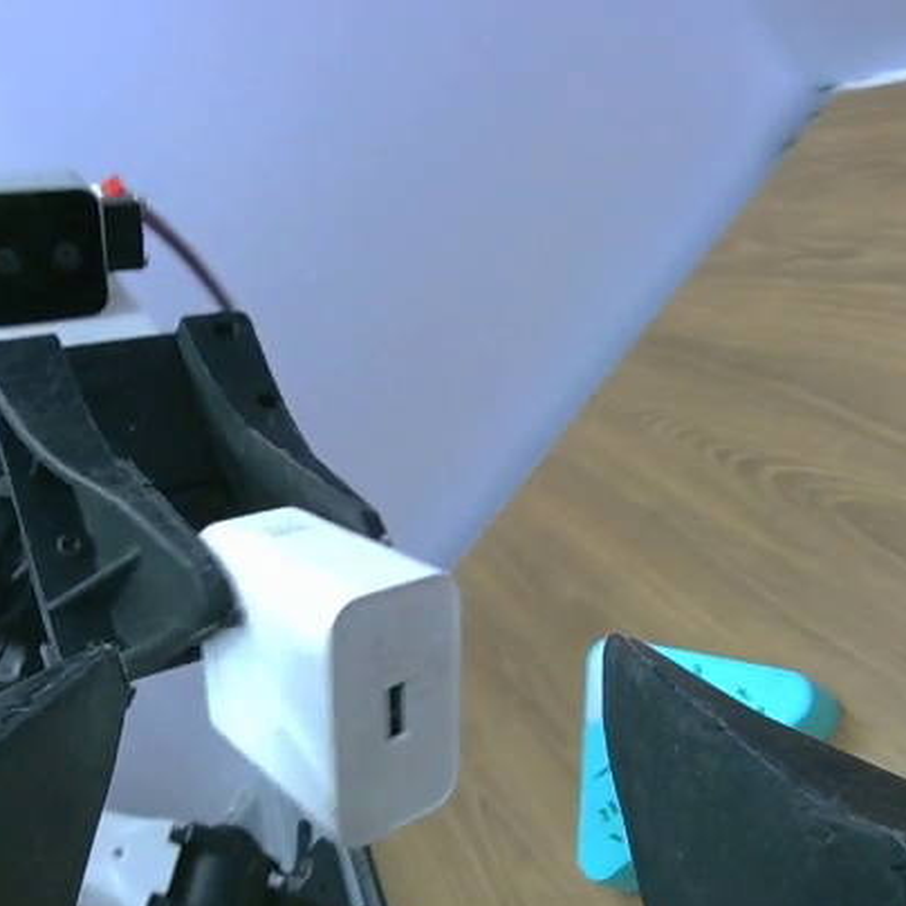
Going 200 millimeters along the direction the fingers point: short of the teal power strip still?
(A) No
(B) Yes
A
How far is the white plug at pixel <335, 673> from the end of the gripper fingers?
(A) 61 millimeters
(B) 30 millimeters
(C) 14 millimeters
C
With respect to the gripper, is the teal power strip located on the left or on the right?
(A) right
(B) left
A
